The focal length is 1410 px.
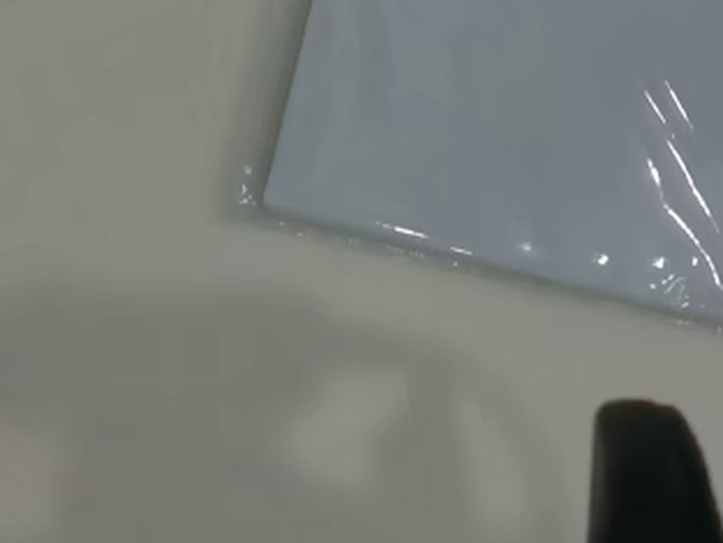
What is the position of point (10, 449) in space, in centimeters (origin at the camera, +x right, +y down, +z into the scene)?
(-9.1, 4.6, 37.8)

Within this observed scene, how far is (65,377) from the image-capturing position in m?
0.380

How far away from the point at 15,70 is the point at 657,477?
30.4cm

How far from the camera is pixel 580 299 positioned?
1.296 ft

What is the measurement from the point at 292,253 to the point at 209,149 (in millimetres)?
36

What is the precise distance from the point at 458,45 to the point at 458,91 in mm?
13

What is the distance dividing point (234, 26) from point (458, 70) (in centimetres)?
6.4

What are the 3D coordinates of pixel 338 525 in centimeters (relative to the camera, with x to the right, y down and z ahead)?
(-0.6, 6.8, 38.5)

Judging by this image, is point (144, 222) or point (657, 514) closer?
point (657, 514)

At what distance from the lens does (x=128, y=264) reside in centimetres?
38.3

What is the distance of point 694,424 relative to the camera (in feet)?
1.300

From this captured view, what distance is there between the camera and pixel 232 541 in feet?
1.254

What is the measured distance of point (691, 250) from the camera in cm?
39.7

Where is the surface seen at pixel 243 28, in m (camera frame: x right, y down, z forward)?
(-0.033, -0.067, 0.390)

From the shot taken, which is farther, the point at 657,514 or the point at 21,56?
the point at 21,56

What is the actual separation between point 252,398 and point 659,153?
13.3 cm

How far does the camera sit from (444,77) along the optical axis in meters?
0.393

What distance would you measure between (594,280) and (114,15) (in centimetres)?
15.2

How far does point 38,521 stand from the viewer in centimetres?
37.7

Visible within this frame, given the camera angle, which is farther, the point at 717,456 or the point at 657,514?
the point at 717,456

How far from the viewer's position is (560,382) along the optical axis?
0.394 m
